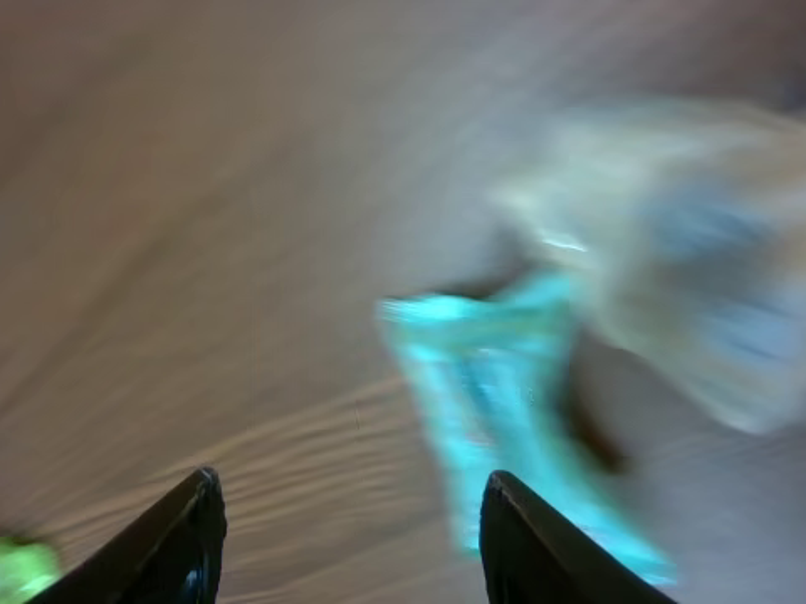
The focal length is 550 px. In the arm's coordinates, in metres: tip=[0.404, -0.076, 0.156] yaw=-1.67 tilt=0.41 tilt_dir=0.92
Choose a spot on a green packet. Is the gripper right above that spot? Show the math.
Green packet: pixel (479, 349)
Spot straight below the gripper: (478, 305)
Gap right in the image ≈ 0.002 m
Gap up in the image ≈ -0.020 m
Image right, in the arm's axes = (cos(yaw), sin(yaw)) = (cos(-1.67), sin(-1.67)) = (-0.099, -0.995)
Image up, in the arm's axes = (-sin(yaw), cos(yaw)) = (0.995, -0.099)
Move = gap right × image right + gap up × image up = 0.002 × (-0.099, -0.995) + (-0.020) × (0.995, -0.099) = (-0.020, 0.000) m
Target = tip + move = (0.404, -0.076) + (-0.020, 0.000) = (0.384, -0.076) m
Distance to move = √((-0.020)² + 0.000²) = 0.02000 m
Lined up (within 0.02 m)? 0.02000 ≥ 0.02, so no
